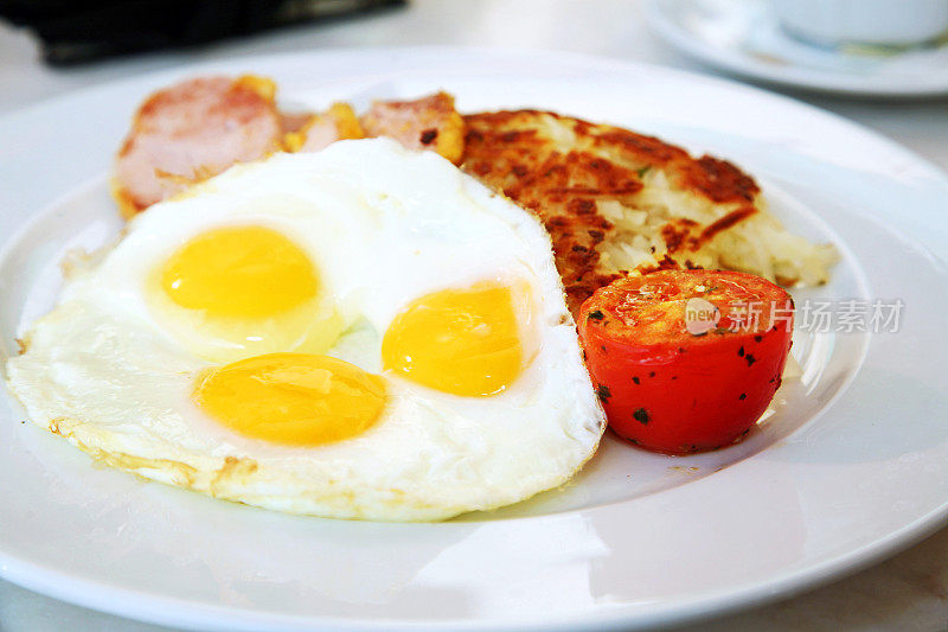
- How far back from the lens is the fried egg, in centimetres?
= 37.4
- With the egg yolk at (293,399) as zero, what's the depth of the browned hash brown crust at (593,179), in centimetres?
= 6.5
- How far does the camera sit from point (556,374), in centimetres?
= 34.5
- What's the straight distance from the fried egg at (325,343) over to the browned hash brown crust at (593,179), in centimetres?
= 8.9
